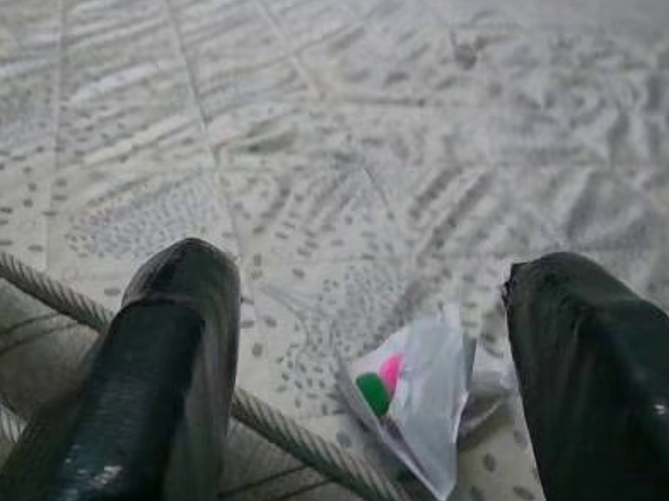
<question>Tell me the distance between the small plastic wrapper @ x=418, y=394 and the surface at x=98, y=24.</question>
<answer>0.495 m</answer>
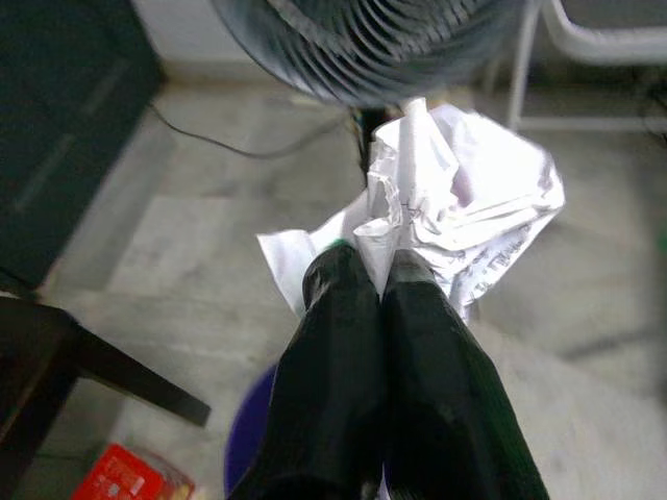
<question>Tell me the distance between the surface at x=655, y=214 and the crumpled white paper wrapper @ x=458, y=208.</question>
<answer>1.014 m</answer>
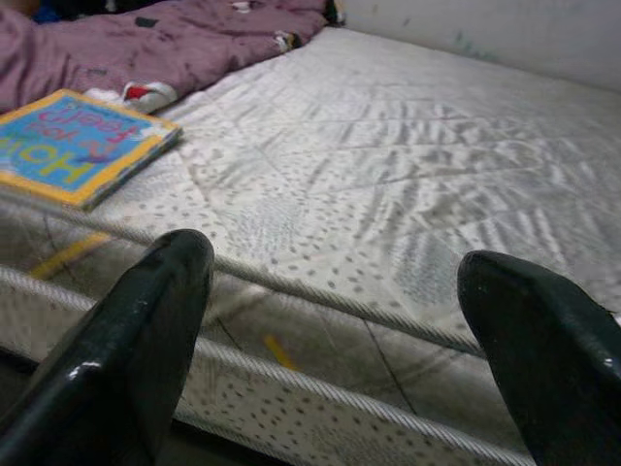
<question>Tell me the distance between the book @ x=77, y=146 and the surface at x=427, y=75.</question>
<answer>0.863 m</answer>
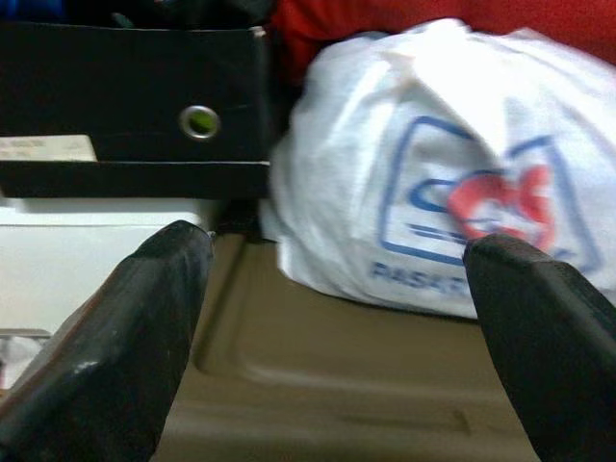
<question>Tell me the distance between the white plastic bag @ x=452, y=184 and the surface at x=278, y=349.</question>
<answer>0.161 m</answer>
